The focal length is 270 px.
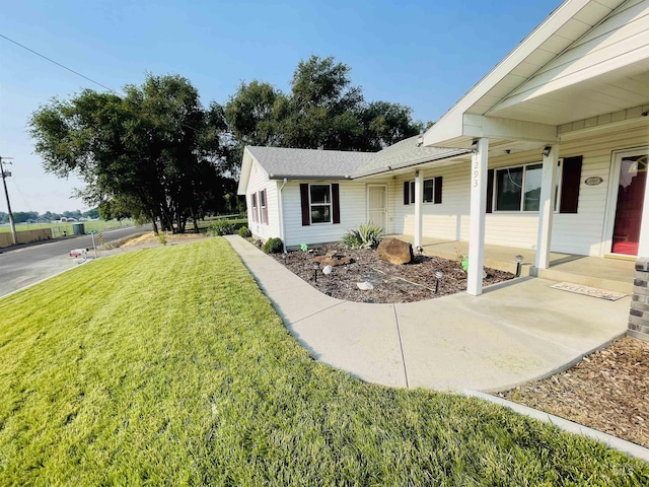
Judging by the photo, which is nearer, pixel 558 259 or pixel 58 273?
pixel 558 259

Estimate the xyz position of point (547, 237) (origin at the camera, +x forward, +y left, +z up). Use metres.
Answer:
(5.23, -4.28, 0.11)

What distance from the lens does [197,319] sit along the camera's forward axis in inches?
158

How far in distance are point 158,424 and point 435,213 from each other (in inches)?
383

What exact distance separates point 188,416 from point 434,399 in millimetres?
1997

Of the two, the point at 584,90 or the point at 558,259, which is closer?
the point at 584,90

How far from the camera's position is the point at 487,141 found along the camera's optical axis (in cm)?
439

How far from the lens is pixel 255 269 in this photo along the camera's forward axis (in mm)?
7285

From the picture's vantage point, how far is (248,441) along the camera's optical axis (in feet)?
6.27

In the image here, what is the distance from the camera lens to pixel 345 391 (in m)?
2.38

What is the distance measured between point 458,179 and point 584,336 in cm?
664

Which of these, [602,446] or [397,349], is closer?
[602,446]

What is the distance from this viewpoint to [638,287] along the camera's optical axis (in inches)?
120

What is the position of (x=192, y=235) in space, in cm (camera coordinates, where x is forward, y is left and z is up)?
(2058, 1002, 58)

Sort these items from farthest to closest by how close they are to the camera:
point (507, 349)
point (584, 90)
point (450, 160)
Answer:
point (450, 160), point (584, 90), point (507, 349)

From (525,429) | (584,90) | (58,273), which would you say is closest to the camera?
(525,429)

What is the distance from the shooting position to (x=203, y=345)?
3.27 meters

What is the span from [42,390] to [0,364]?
134 centimetres

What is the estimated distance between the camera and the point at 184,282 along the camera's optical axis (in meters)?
5.90

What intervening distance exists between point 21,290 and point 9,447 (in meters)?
8.92

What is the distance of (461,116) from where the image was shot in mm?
4211

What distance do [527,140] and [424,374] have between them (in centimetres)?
458

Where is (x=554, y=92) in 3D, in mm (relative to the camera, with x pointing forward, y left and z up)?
(3549, -2998, 1965)
